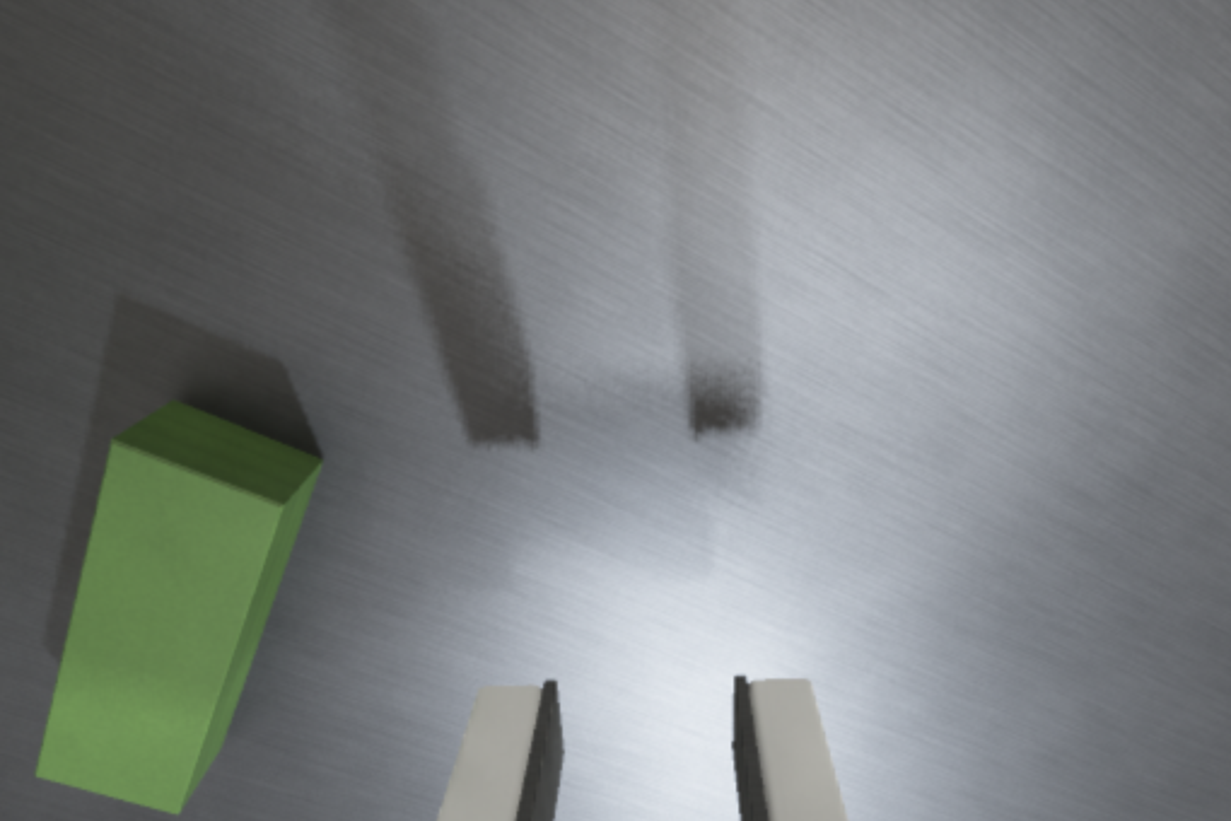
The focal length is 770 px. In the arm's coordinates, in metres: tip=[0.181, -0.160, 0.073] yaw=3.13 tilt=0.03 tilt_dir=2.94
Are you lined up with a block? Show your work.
Block: at (172, 602)
Where the gripper would land: (644, 581)
Gap right in the image ≈ -0.067 m
Gap up in the image ≈ 0.010 m (measured parallel to the ground, though from here the point appears below the landing spot)
Image right, in the arm's axes = (cos(yaw), sin(yaw)) = (cos(3.13), sin(3.13)) = (-1.000, 0.012)
Image up, in the arm's axes = (-sin(yaw), cos(yaw)) = (-0.012, -1.000)
Move = gap right * image right + gap up * image up = -0.067 * (-1.000, 0.012) + 0.010 * (-0.012, -1.000) = (0.067, -0.011) m
Goal = tip + move = (0.181, -0.160) + (0.067, -0.011) = (0.248, -0.171) m
Distance to move = sqrt(0.067^2 + (-0.011)^2) = 0.068 m
Lined up (within 0.02 m)? 0.068 >= 0.02, so no
